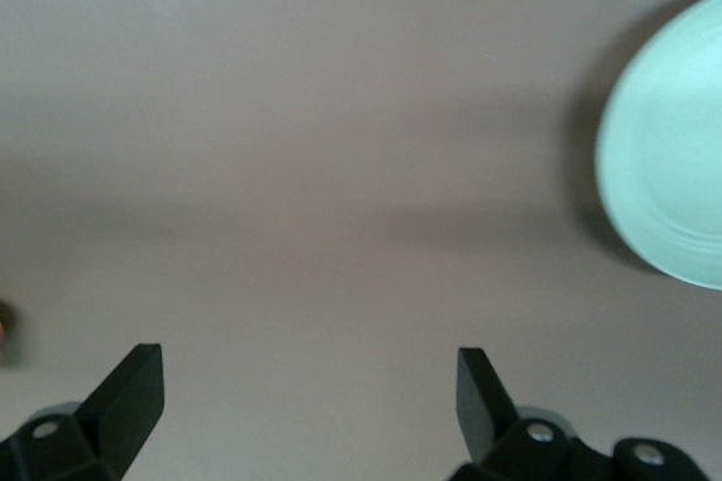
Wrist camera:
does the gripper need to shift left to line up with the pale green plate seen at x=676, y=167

No

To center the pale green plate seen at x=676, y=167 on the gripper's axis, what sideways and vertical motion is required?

Right by 253 mm; up by 43 mm

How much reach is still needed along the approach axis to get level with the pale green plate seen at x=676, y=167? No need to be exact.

About 203 mm

